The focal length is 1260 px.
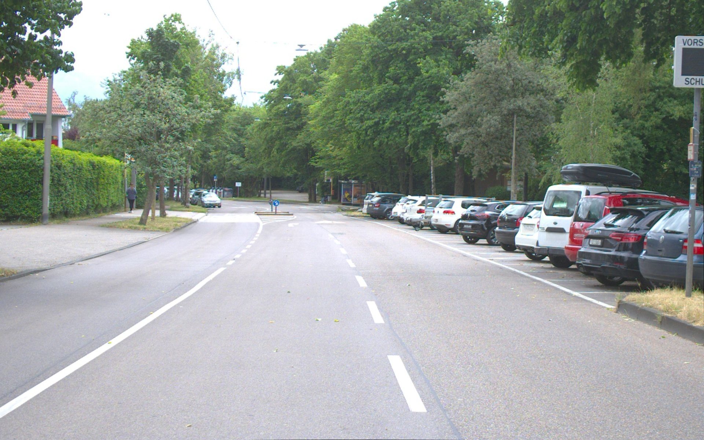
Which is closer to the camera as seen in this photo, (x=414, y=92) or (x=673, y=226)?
(x=673, y=226)

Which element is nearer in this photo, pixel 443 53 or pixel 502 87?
pixel 502 87

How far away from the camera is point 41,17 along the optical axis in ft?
75.0

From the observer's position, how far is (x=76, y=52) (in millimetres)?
23660

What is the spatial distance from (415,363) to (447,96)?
60.5m

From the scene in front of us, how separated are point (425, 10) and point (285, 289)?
2137 inches

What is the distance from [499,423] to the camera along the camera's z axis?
8.32 m

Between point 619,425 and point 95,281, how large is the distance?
14162 millimetres

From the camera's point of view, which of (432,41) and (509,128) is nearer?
(509,128)

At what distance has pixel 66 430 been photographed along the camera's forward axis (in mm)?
7955

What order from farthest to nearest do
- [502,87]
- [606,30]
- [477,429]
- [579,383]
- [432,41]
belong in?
[432,41]
[502,87]
[606,30]
[579,383]
[477,429]

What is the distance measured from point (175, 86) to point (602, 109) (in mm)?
17275

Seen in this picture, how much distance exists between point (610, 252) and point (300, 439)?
535 inches

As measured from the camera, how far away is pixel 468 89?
2721 inches

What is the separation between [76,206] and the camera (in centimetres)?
5323

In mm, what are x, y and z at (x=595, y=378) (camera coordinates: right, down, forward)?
(2023, 1335, 10348)

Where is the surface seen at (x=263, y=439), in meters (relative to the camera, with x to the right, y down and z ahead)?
(-0.53, 1.37, 7.72)

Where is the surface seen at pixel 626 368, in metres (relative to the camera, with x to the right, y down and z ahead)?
(2.41, 1.32, 10.94)

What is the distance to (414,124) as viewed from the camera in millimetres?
70490

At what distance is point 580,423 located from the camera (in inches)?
329

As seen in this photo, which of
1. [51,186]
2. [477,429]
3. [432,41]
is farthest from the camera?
[432,41]

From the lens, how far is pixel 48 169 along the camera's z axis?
47216 mm

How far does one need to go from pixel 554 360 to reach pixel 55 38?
49.3 ft
